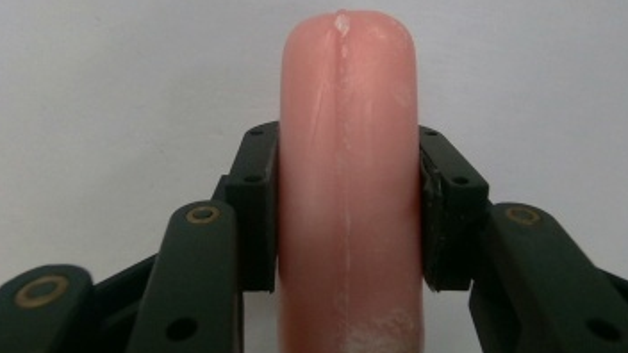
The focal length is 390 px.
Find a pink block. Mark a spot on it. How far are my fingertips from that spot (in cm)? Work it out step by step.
Where the fingertips would meet: pixel (333, 147), depth ≈ 10.8 cm
Pink block: pixel (350, 320), depth ≈ 7.9 cm
Ahead = object depth - fingertip depth = 7.9 - 10.8 = -2.9 cm
Right of the fingertips ≈ 0.2 cm
Down from the fingertips ≈ 3.7 cm
Distance = sqrt(ahead^2 + right^2 + down^2) = sqrt((-2.9)^2 + 0.2^2 + 3.7^2) = 4.7 cm
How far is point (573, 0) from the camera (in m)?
0.146
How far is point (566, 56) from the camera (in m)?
0.143
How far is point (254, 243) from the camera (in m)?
0.082
